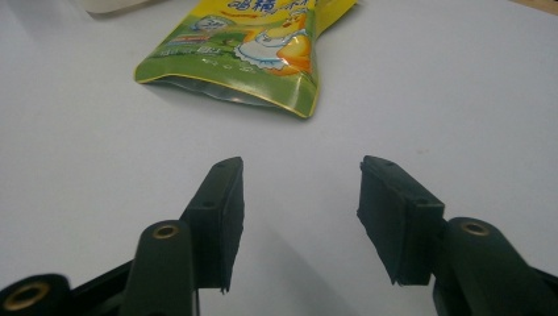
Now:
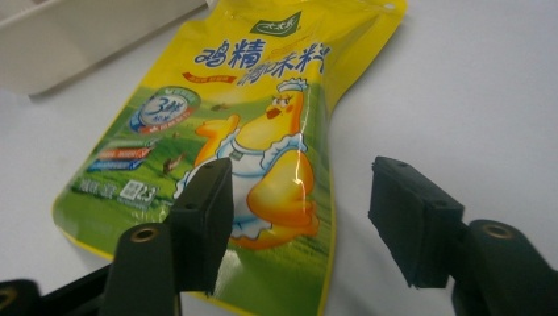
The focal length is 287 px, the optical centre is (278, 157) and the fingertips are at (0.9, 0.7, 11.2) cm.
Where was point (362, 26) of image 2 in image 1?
out of view
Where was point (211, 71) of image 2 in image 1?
[239, 12]
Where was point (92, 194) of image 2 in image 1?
[174, 54]
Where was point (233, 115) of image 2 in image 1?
[261, 27]
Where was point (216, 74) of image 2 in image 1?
[243, 13]
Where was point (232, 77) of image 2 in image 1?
[255, 15]
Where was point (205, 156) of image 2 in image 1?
[249, 39]
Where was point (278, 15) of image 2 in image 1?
out of view
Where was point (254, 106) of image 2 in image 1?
[273, 24]
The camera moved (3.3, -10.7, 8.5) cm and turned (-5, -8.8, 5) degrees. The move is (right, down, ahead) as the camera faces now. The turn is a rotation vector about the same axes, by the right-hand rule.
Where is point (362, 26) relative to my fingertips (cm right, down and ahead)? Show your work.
Match in image 1: out of view, so can't triangulate
Depth by eye ≈ 15.2 cm
Right of the camera = (x − centre x) × depth ÷ focal length = (362 − 278) × 15.2 ÷ 287 = 4.4 cm
Down from the camera = (y − centre y) × depth ÷ focal length = (26 − 157) × 15.2 ÷ 287 = -6.9 cm
From the fingertips = (right, down, depth) − fingertips = (4.4, -6.9, 15.2) − (0.9, 0.7, 11.2) = (3.5, -7.6, 4.0) cm
Is that point where the fingertips would close? no
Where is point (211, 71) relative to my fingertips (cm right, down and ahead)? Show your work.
Match in image 1: (239, 12)
Lens distortion: small
Corrected for the turn = (239, 12) rotated by (5, 8.8, -5) degrees = (268, -17)
Shift in y = -17 − 71 = -88 px
Pixels from centre = -17 − 157 = -174 px
Depth = (focal length × move down − pixels from centre × move ahead) ÷ shift = (287 × (-10.7) − (-174) × 8.5) ÷ (-88) = (-3070.9 − (-1479)) ÷ (-88) = -1591.9 ÷ (-88) = 18.1 cm
Right of the camera = (x − centre x) × depth ÷ focal length = (211 − 278) × 18.1 ÷ 287 = -4.2 cm
Down from the camera = (y − centre y) × depth ÷ focal length = (71 − 157) × 18.1 ÷ 287 = -5.4 cm
From the fingertips = (right, down, depth) − fingertips = (-4.2, -5.4, 18.1) − (0.9, 0.7, 11.2) = (-5.1, -6.1, 6.9) cm
Is that point where the fingertips would close? no
